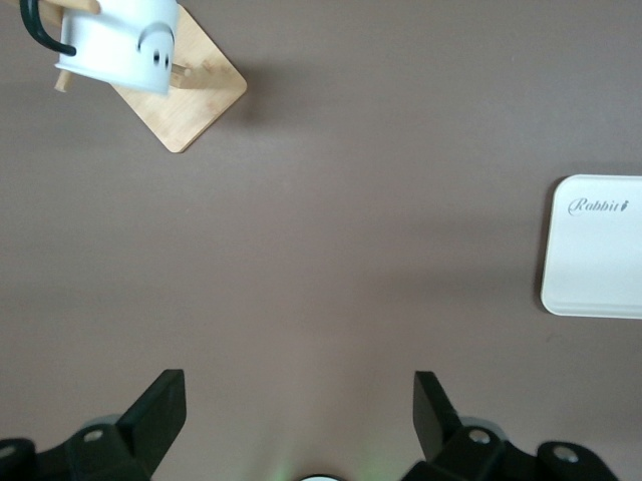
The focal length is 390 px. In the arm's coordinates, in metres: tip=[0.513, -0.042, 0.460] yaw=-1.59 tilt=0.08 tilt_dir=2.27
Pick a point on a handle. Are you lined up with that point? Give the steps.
Handle: at (34, 29)
Going straight down, the gripper lands at: (335, 242)
Gap right in the picture ≈ -0.210 m
Gap up in the picture ≈ 0.208 m
Picture right, in the arm's axes = (cos(yaw), sin(yaw)) = (cos(-1.59), sin(-1.59)) = (-0.019, -1.000)
Picture up, in the arm's axes = (-sin(yaw), cos(yaw)) = (1.000, -0.019)
Move = gap right × picture right + gap up × picture up = -0.210 × (-0.019, -1.000) + 0.208 × (1.000, -0.019) = (0.212, 0.206) m
Target = tip + move = (0.513, -0.042) + (0.212, 0.206) = (0.725, 0.164) m
Length of the move = √(0.212² + 0.206²) = 0.296 m
Lined up (within 0.02 m)? 0.296 ≥ 0.02, so no
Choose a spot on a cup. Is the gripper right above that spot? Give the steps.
Cup: at (121, 45)
Going straight down, the gripper lands at: (335, 242)
Gap right in the picture ≈ -0.158 m
Gap up in the picture ≈ 0.204 m
Picture right, in the arm's axes = (cos(yaw), sin(yaw)) = (cos(-1.59), sin(-1.59)) = (-0.019, -1.000)
Picture up, in the arm's axes = (-sin(yaw), cos(yaw)) = (1.000, -0.019)
Move = gap right × picture right + gap up × picture up = -0.158 × (-0.019, -1.000) + 0.204 × (1.000, -0.019) = (0.207, 0.154) m
Target = tip + move = (0.513, -0.042) + (0.207, 0.154) = (0.720, 0.112) m
Length of the move = √(0.207² + 0.154²) = 0.258 m
Lined up (within 0.02 m)? 0.258 ≥ 0.02, so no
